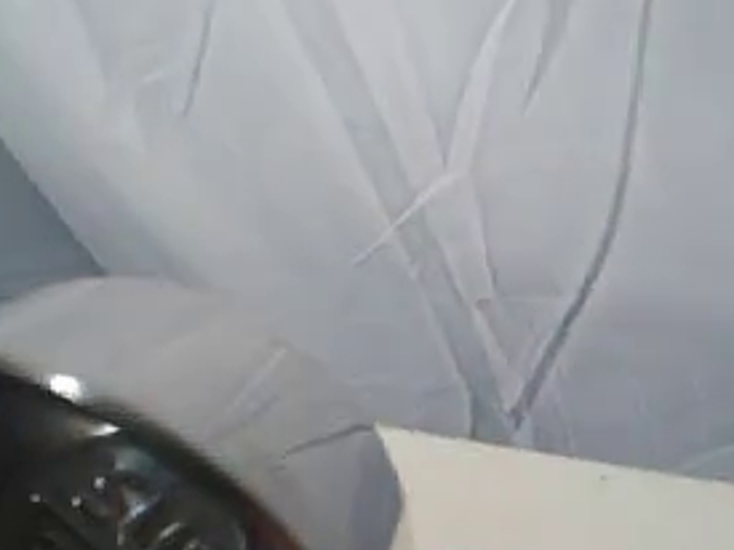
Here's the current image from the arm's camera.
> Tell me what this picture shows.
A creased, pale grey-white sheet-like material fills most of the view, with a dark glossy object at the lower left and a flat cream-coloured surface at the lower right.
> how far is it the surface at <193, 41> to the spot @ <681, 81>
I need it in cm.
~21.8 centimetres.
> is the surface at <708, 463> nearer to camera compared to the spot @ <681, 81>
No.
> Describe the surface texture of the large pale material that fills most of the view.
It is smooth and slightly shiny, with long creases and folds running across it.
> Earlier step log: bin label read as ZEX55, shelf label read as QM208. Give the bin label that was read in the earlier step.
The bin label was read as ZEX55.
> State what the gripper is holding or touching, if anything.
Nothing that can be clearly seen
